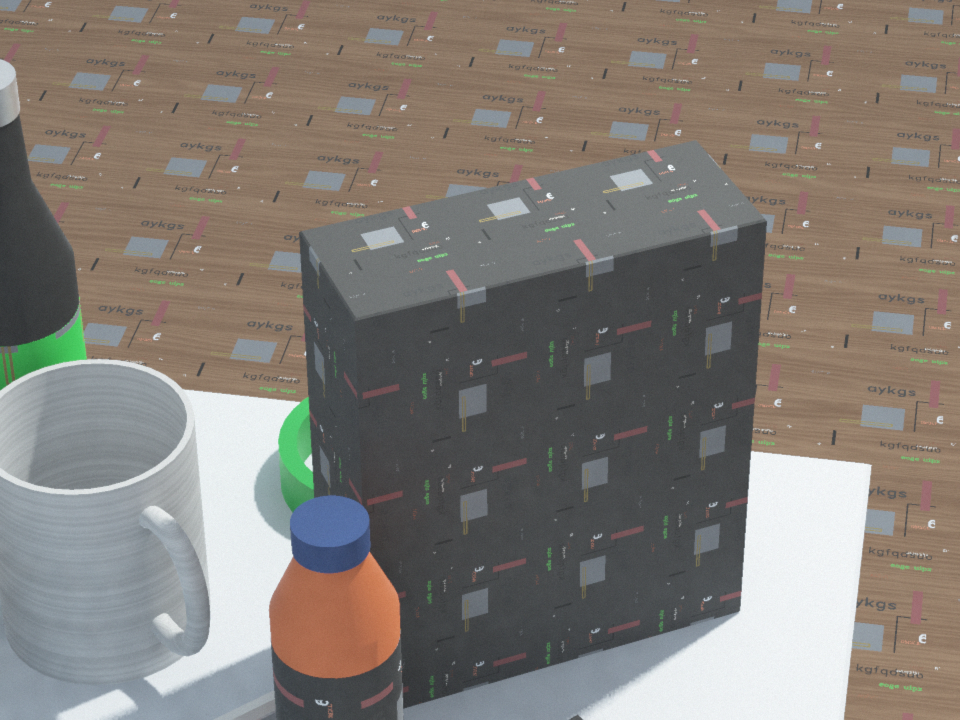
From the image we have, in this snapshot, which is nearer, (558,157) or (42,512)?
(42,512)

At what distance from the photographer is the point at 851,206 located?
2953mm

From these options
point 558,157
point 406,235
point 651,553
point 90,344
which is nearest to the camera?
point 406,235

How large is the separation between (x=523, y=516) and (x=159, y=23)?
225.1 centimetres

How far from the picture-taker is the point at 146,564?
44.59 inches

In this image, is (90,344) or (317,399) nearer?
(317,399)

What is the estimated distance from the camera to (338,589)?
103.0 centimetres

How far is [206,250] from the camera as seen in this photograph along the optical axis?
9.499ft

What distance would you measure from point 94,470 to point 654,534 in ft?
0.824

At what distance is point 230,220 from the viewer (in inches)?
115.75

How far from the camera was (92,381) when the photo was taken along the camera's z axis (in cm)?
117.5

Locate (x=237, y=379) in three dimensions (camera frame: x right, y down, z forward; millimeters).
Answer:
(-241, 19, 2716)

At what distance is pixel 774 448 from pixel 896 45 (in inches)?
30.82

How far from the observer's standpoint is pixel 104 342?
276.6cm

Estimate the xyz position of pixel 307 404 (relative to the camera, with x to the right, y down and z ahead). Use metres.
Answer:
(-0.081, 0.021, 1.278)

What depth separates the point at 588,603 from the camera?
45.53 inches

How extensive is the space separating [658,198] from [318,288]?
0.461 feet
